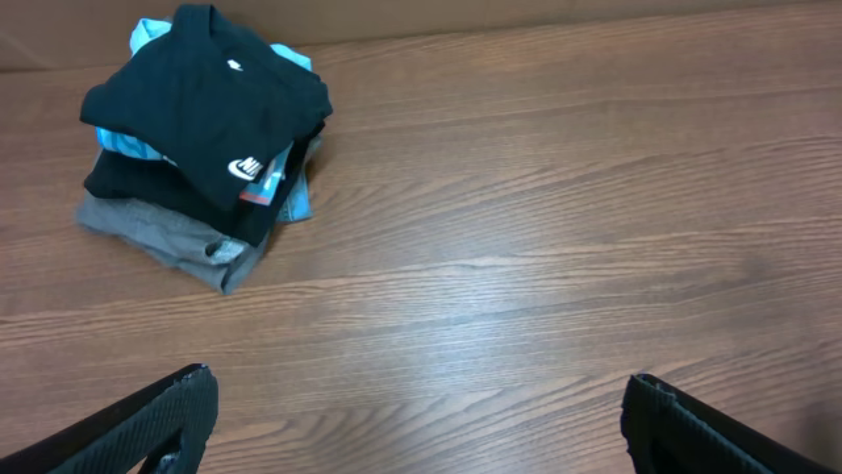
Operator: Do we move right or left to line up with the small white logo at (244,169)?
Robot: I'd say left.
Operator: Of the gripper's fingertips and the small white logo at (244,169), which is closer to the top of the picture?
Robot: The small white logo at (244,169) is closer to the top edge than the gripper's fingertips.
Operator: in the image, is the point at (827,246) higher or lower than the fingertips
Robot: The point at (827,246) is higher in the image.
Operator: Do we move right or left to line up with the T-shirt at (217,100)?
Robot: I'd say left.
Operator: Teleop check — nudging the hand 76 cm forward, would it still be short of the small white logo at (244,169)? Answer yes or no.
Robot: No.
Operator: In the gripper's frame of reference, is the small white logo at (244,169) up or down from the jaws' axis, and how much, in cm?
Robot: It's 5.0 cm down in the gripper's frame.
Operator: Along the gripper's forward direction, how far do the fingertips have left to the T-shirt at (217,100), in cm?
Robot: 35.1 cm ahead.
